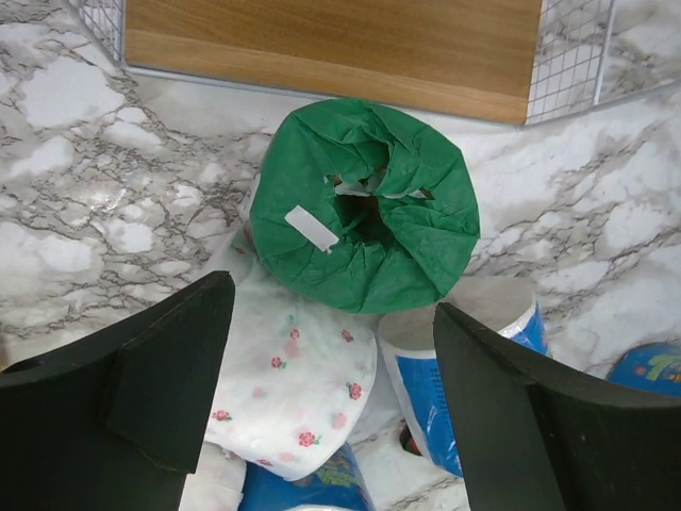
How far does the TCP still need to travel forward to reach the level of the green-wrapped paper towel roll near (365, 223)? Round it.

7cm

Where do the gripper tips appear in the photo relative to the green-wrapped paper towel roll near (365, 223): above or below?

Below

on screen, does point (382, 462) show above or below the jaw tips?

Below

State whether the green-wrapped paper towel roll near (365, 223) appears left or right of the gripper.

Right

